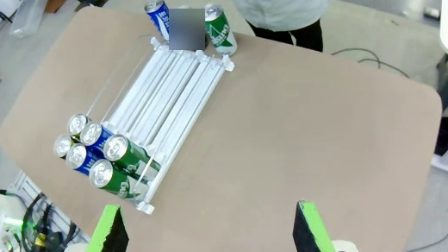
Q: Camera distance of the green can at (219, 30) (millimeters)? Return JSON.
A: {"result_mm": 657}
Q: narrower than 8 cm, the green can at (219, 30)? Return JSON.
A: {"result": true}
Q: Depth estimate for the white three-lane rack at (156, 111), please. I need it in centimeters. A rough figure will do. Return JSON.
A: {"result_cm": 72}
